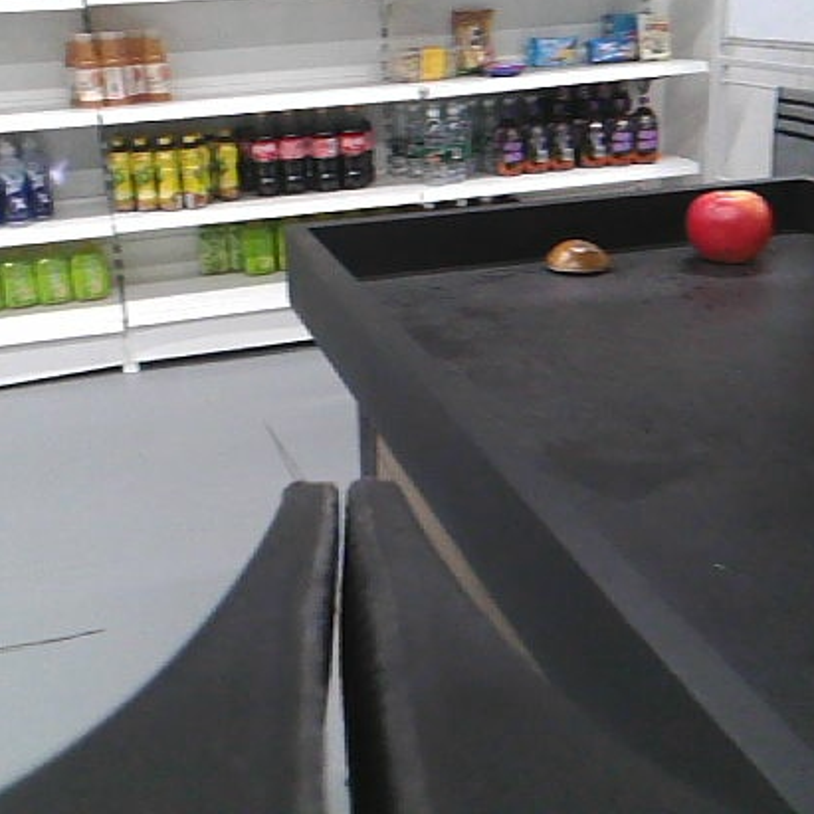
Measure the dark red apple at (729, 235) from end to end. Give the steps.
Physical size ≈ 8.5 cm
Edge pixels: (729, 191), (729, 262)
Size in pixels = 262 - 191 = 71 px
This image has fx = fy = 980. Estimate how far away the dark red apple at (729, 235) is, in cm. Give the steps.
Distance from the camera = focal length · physical size / size in pixels = 980 · 8.5 / 71 = 117.3 cm
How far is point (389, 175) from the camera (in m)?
3.129
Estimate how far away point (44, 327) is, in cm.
271.2
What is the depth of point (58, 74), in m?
2.860
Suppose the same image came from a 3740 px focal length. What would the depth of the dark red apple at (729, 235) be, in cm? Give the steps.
Distance from the camera = focal length · physical size / size in pixels = 3740 · 8.5 / 71 = 447.7 cm
